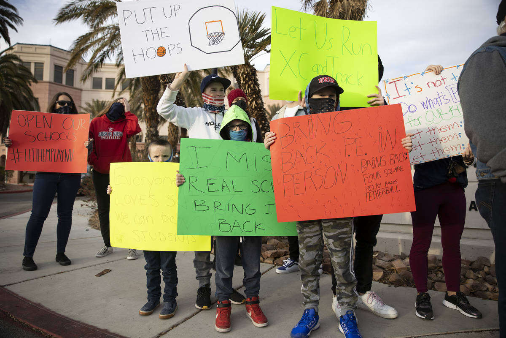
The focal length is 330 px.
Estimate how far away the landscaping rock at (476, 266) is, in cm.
374.0
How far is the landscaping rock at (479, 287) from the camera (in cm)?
312.5
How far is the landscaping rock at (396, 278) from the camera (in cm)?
338.3
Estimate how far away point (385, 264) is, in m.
3.83
